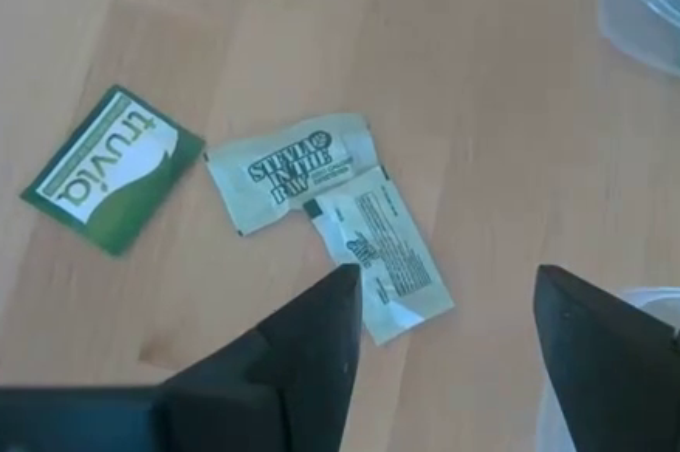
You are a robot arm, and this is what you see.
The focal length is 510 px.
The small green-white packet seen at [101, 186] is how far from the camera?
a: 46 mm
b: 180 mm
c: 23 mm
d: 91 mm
b
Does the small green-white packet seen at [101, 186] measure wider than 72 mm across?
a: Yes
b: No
b
